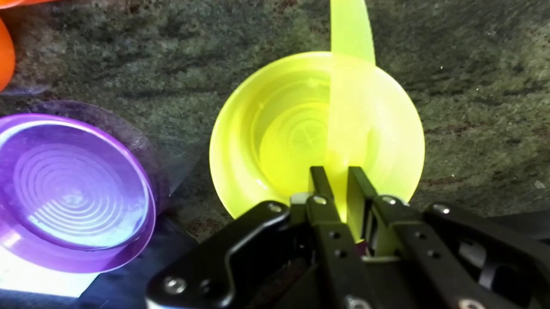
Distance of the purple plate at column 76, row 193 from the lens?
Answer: Roughly 328 mm from the viewpoint.
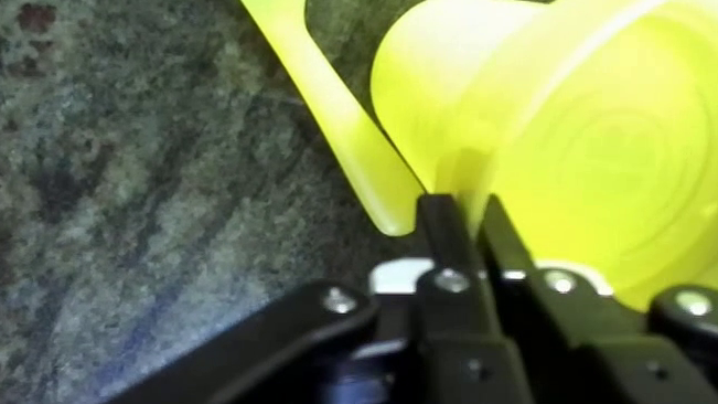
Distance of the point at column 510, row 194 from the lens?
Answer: Roughly 211 mm from the viewpoint.
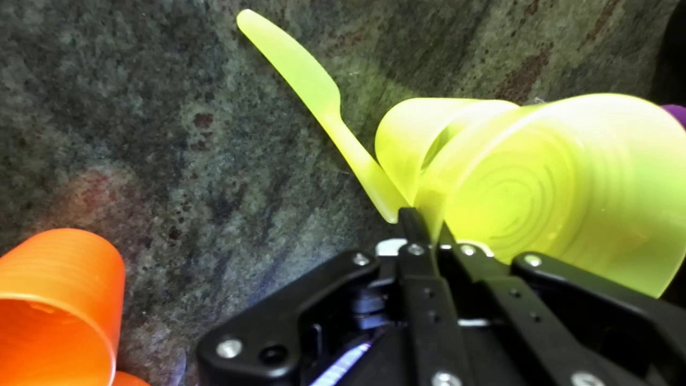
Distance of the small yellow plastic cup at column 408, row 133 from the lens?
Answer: Roughly 215 mm from the viewpoint.
